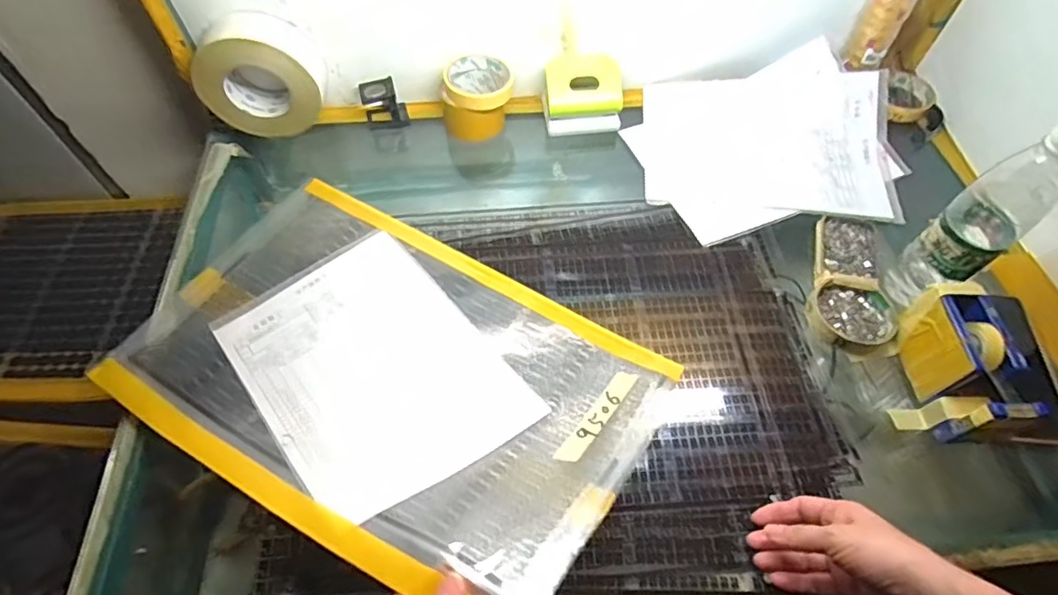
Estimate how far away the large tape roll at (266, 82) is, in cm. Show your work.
Edge pixels: (190, 74), (326, 74)
True span: about 17.0 cm
Apparent span = 326 - 190 = 136 px
Focal length: about 560 px
Distance from the camera = focal length * true span / apparent span = 560 * 17.0 / 136 = 70.0 cm
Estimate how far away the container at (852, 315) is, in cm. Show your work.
Edge pixels: (808, 308), (894, 323)
True span: about 9.2 cm
Apparent span = sqrt((894 - 808)^2 + (323 - 308)^2) = 87 px
Distance from the camera = focal length * true span / apparent span = 560 * 9.2 / 87 = 59.2 cm
